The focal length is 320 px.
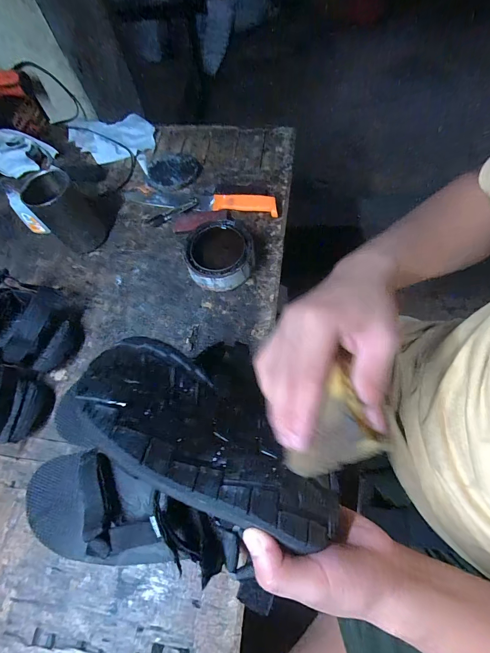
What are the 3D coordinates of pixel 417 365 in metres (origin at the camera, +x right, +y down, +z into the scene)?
(0.210, 0.048, 0.389)

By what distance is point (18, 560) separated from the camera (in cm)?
37.1

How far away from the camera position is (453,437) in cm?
30.0

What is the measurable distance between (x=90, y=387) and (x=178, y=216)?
0.367 meters

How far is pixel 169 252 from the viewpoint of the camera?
1.732 feet

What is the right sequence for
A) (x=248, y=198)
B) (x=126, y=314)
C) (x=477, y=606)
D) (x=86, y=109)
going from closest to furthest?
(x=477, y=606) → (x=126, y=314) → (x=248, y=198) → (x=86, y=109)

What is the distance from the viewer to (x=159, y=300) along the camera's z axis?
1.631 ft

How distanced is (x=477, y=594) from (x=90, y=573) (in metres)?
0.379

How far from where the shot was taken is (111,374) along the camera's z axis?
27.5 centimetres

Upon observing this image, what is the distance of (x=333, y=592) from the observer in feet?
0.707

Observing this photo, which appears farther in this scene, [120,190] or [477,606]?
[120,190]

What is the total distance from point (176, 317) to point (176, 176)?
26.6 cm

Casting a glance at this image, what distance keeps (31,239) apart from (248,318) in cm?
40.6

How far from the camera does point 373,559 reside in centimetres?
24.2

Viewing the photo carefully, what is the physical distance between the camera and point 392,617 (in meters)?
0.221

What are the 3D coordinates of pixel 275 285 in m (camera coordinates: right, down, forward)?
(0.046, -0.063, 0.492)

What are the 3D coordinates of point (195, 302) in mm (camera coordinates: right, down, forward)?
(-75, -36, 489)

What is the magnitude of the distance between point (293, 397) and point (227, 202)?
42.2cm

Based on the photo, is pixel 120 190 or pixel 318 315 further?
pixel 120 190

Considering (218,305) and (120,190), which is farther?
(120,190)

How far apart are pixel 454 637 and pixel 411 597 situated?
0.034m

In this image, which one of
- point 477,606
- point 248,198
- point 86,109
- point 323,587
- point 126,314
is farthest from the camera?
point 86,109

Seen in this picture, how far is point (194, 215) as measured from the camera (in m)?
0.542
